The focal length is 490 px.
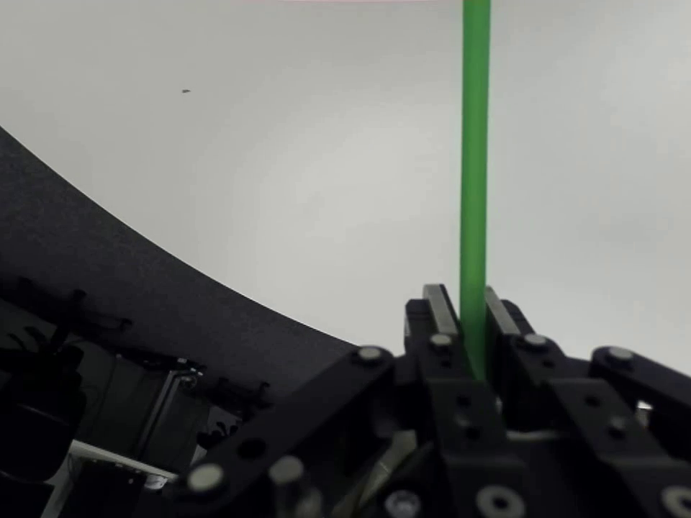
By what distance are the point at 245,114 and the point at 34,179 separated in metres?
2.102

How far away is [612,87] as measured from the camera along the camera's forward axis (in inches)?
11.29

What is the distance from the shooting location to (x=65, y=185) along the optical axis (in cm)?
206.7

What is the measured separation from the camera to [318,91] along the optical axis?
34.2cm

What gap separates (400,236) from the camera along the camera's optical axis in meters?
0.457

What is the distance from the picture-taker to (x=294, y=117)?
0.367m

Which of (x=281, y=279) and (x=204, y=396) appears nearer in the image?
(x=281, y=279)

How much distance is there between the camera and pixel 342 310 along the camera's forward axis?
0.617 m

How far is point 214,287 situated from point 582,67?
2466mm

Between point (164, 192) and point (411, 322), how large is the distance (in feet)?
1.336

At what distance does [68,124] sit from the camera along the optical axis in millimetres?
440

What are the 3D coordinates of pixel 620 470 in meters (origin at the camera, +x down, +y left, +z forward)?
(0.032, -0.042, 0.074)

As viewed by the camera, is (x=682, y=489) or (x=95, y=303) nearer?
(x=682, y=489)

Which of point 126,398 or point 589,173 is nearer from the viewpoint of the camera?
point 589,173

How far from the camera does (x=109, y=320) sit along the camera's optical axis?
3.468m

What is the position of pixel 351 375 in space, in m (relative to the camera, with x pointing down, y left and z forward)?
(0.026, -0.001, 0.111)

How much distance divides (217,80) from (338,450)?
1.043 ft

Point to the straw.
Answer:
[476, 157]
